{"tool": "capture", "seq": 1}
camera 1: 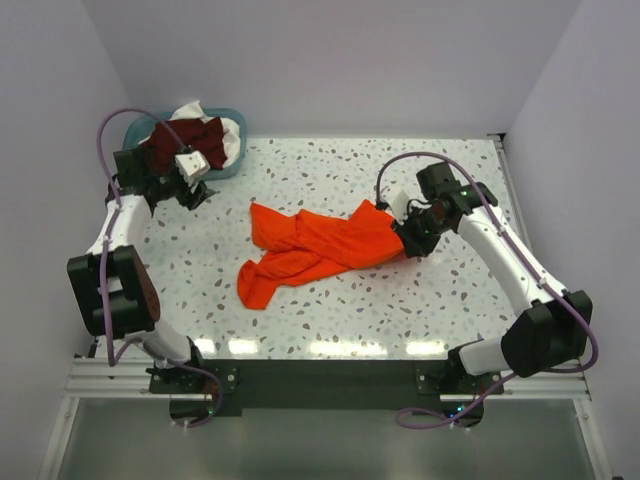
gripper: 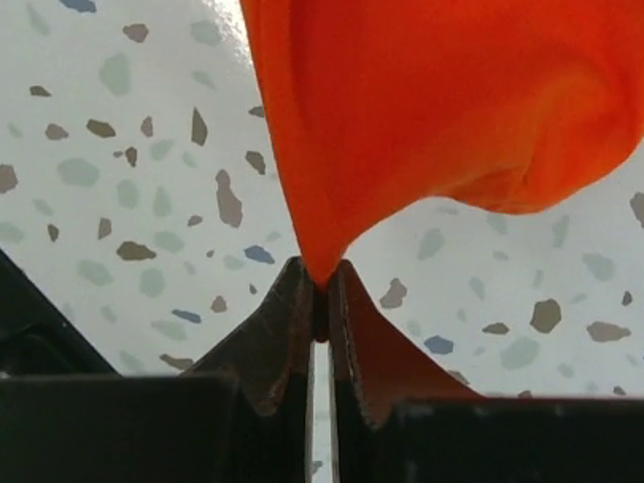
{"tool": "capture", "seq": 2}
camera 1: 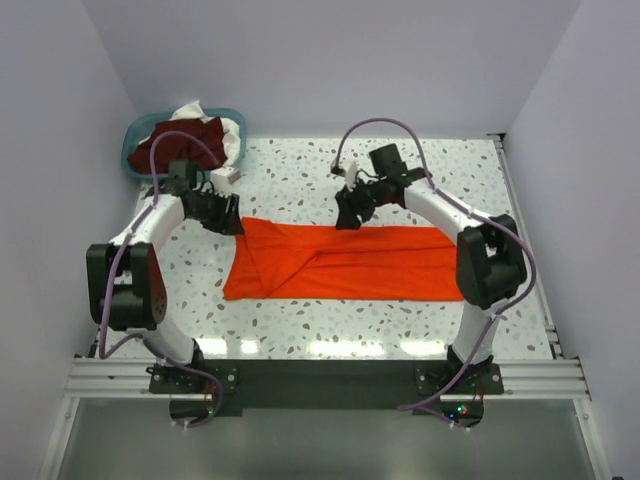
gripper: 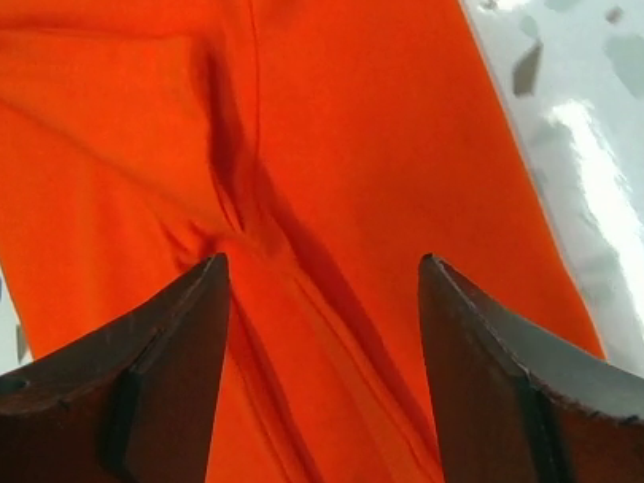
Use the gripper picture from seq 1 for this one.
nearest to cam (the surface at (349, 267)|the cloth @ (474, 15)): the surface at (349, 267)
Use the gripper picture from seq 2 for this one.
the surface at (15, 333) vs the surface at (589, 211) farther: the surface at (15, 333)
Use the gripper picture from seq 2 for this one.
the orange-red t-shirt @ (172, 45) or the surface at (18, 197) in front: the orange-red t-shirt @ (172, 45)
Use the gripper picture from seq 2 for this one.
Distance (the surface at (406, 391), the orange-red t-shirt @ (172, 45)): 15.0 centimeters
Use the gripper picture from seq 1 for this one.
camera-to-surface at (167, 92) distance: 28.4 centimeters
